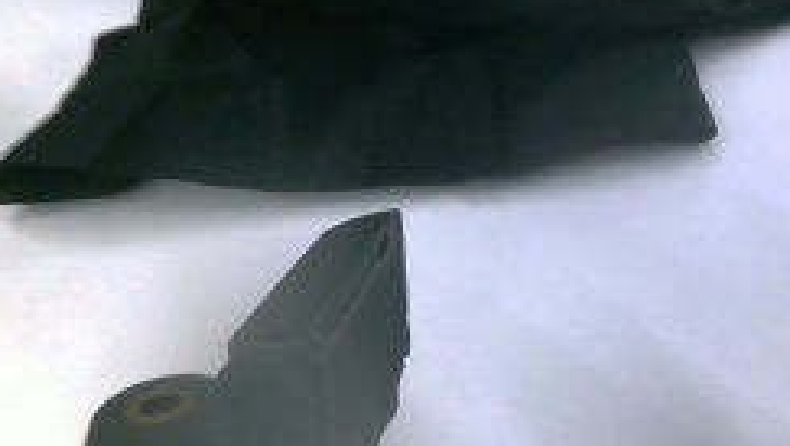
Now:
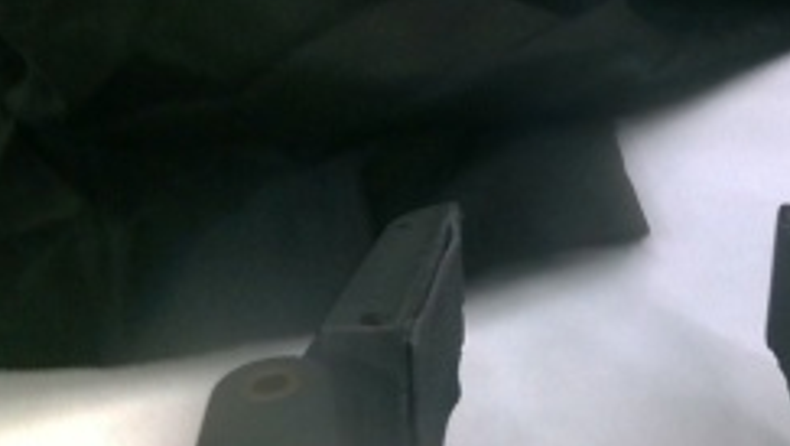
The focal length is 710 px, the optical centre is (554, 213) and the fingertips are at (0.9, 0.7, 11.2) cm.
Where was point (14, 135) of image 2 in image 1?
out of view
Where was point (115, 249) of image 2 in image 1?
[278, 100]
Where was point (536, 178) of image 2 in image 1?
[626, 86]
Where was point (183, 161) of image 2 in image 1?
[339, 40]
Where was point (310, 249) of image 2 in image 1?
[441, 118]
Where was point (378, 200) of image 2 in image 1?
[498, 81]
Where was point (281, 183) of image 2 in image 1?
[413, 63]
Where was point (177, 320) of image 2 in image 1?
[326, 164]
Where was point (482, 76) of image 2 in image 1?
out of view
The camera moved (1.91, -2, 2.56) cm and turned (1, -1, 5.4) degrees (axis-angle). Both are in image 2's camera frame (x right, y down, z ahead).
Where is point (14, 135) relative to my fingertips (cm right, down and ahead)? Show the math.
Match in image 1: out of view, so can't triangulate
Depth by eye ≈ 11.2 cm
Right of the camera = (x - centre x) × depth / focal length = (14 - 554) × 11.2 / 710 = -8.5 cm
Down from the camera = (y - centre y) × depth / focal length = (135 - 213) × 11.2 / 710 = -1.2 cm
Offset = (right, down, depth) - fingertips = (-8.5, -1.2, 11.2) - (0.9, 0.7, 11.2) = (-9.4, -1.9, 0.0) cm
Between the fingers? no
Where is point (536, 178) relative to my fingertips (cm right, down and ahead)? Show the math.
Match in image 1: (626, 86)
Lens distortion: small
Corrected for the turn = (626, 86) rotated by (-1, 1, -5.4) degrees = (627, 92)
Shift in x = 627 - 536 = 91 px
Pixels from centre = 627 - 554 = 73 px
Depth = (focal length × move right - pixels from centre × move ahead) / shift = (710 × 1.91 - 73 × 2.56) / 91 = (1356.1 - 186.88) / 91 = 1169.22 / 91 = 12.8 cm
Right of the camera = (x - centre x) × depth / focal length = (536 - 554) × 12.8 / 710 = -0.3 cm
Down from the camera = (y - centre y) × depth / focal length = (178 - 213) × 12.8 / 710 = -0.6 cm
Offset = (right, down, depth) - fingertips = (-0.3, -0.6, 12.8) - (0.9, 0.7, 11.2) = (-1.2, -1.3, 1.6) cm
Between the fingers? no
